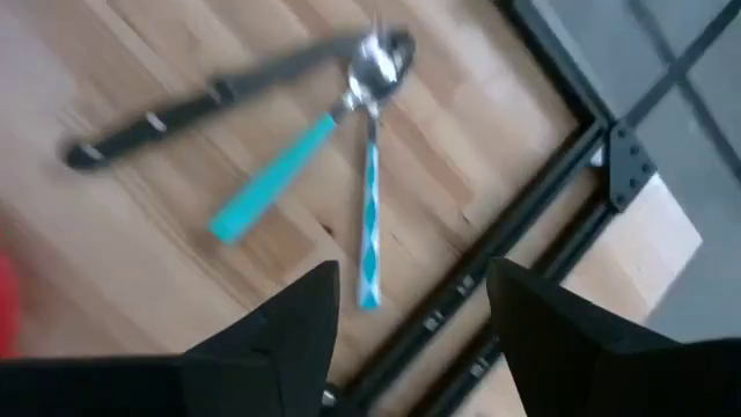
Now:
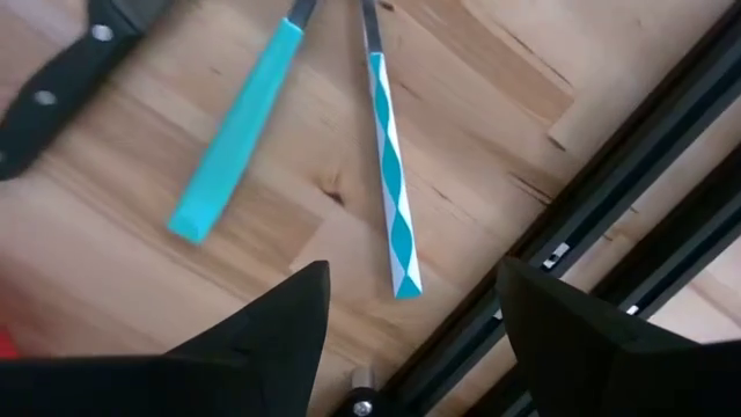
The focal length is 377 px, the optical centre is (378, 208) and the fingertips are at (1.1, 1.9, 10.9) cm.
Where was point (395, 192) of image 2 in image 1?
[370, 231]
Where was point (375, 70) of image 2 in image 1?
[370, 153]
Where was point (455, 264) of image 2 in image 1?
[400, 291]
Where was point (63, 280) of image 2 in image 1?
[82, 264]
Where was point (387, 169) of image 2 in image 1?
[368, 215]
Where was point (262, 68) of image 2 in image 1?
[307, 137]
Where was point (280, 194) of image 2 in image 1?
[291, 222]
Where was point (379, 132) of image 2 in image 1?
[366, 190]
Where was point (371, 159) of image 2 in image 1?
[357, 207]
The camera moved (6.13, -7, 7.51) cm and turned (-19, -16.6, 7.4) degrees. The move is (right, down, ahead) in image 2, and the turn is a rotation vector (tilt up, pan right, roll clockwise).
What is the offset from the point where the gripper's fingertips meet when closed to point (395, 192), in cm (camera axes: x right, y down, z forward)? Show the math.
Same point in image 1: (370, 231)
Lens distortion: small
With the camera's turn undone = (370, 231) rotated by (19, 16.6, -7.4) degrees = (479, 95)
Parallax in y = 95 - 192 = -97 px
Pixels from centre = 95 - 208 = -113 px
Depth = (focal length * move down - pixels from centre * move ahead) / parallax = (377 * (-7) - (-113) * 7.51) / (-97) = (-2639 - (-848.63)) / (-97) = -1790.37 / (-97) = 18.5 cm
Right of the camera = (x - centre x) * depth / focal length = (395 - 378) * 18.5 / 377 = 0.8 cm
Down from the camera = (y - centre y) * depth / focal length = (192 - 208) * 18.5 / 377 = -0.8 cm
From the fingertips = (right, down, depth) - fingertips = (0.8, -0.8, 18.5) - (1.1, 1.9, 10.9) = (-0.3, -2.7, 7.6) cm
Between the fingers? no
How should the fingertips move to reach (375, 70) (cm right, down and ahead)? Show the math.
Same point in image 1: (370, 153)
Lens distortion: small
With the camera's turn undone = (370, 153) rotated by (19, 16.6, -7.4) degrees = (471, 2)
Parallax in x = 471 - 375 = 96 px
Pixels from centre = 471 - 378 = 93 px
Depth = (focal length * move right - pixels from centre * move ahead) / parallax = (377 * 6.13 - 93 * 7.51) / 96 = (2311.01 - 698.43) / 96 = 1612.58 / 96 = 16.8 cm
Right of the camera = (x - centre x) * depth / focal length = (375 - 378) * 16.8 / 377 = -0.1 cm
Down from the camera = (y - centre y) * depth / focal length = (70 - 208) * 16.8 / 377 = -6.1 cm
From the fingertips = (right, down, depth) - fingertips = (-0.1, -6.1, 16.8) - (1.1, 1.9, 10.9) = (-1.2, -8.0, 5.9) cm
Between the fingers? no
